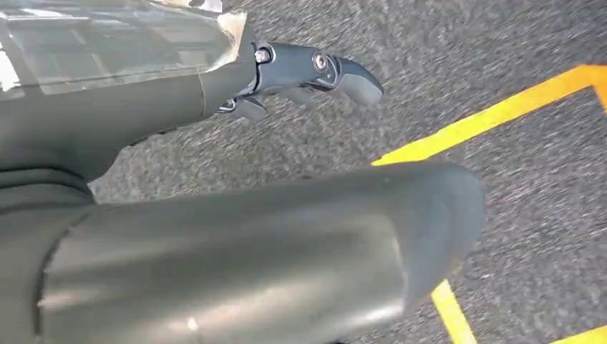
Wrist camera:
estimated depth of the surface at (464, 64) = 514 mm.
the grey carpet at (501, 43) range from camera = 505 mm.
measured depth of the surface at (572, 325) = 527 mm.
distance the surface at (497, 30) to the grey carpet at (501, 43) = 22 mm.
